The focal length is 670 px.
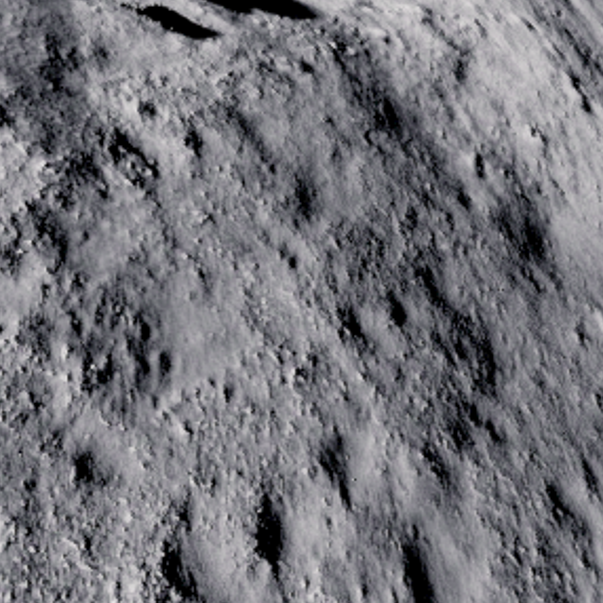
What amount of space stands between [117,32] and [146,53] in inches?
28.1

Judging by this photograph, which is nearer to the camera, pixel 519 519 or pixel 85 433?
pixel 85 433

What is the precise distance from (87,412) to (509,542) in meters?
5.65

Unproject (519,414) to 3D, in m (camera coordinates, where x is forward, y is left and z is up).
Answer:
(10.75, -3.54, -1.77)

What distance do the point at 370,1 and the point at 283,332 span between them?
13281 millimetres

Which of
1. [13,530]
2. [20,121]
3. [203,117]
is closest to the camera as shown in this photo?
[13,530]

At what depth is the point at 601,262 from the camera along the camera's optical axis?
1512 cm

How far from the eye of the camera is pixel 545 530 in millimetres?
9681

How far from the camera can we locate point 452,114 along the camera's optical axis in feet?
50.8

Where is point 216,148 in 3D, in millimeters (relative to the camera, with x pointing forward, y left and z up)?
(10607, 1283, 2432)

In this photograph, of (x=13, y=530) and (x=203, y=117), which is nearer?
(x=13, y=530)

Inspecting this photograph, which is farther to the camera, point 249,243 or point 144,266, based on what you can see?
point 249,243

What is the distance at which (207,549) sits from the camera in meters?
7.34

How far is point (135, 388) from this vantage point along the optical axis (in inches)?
310

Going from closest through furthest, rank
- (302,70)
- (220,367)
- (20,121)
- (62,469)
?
(62,469) < (220,367) < (20,121) < (302,70)

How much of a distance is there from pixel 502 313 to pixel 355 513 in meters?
5.24

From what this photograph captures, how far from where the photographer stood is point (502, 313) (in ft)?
39.4

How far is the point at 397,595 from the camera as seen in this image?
806 cm

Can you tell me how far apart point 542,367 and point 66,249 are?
7967mm

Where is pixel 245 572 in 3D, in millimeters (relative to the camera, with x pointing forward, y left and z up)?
(7402, 490, -2665)

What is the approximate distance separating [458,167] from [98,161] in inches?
307

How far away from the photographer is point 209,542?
739cm

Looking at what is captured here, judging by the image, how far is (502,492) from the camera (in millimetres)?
9678
